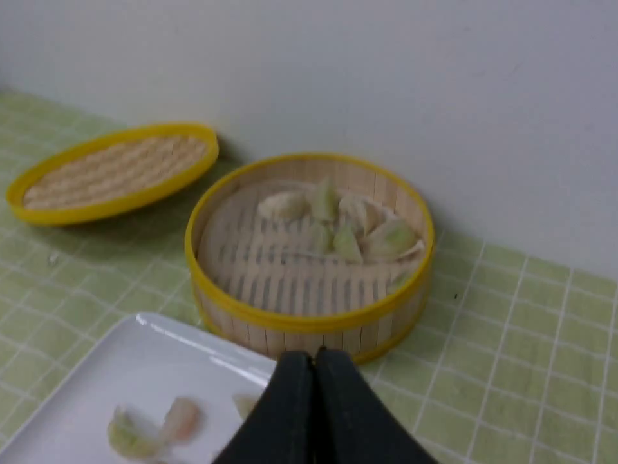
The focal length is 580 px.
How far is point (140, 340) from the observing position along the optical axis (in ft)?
1.88

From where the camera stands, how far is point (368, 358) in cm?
56.0

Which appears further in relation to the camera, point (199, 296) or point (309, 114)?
point (309, 114)

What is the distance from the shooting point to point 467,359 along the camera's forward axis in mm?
564

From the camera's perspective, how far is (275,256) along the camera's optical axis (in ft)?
2.09

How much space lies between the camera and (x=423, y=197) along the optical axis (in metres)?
0.70

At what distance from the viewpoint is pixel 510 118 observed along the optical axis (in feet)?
1.93

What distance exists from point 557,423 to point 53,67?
2.715 ft

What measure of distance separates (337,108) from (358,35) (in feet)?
0.30

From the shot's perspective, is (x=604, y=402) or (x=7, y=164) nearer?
(x=604, y=402)

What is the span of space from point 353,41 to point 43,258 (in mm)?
429

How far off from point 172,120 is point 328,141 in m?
0.25

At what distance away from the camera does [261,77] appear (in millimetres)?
706

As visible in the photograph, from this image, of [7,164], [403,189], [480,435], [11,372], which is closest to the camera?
[480,435]

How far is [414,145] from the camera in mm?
659

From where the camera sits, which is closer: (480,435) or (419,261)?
(480,435)

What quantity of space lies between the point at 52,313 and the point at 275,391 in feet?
1.92

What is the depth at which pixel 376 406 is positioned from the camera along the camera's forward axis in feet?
0.30

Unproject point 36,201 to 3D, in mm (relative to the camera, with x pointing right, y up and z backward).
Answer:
(-335, 38, -712)

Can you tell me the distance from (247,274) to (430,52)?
0.29m

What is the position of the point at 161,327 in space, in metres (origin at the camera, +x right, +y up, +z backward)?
(-0.146, -0.095, -0.576)

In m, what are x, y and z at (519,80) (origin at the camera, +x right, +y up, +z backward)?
(0.198, 0.142, -0.560)

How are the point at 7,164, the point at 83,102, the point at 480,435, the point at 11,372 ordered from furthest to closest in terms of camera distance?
the point at 83,102 > the point at 7,164 > the point at 11,372 > the point at 480,435
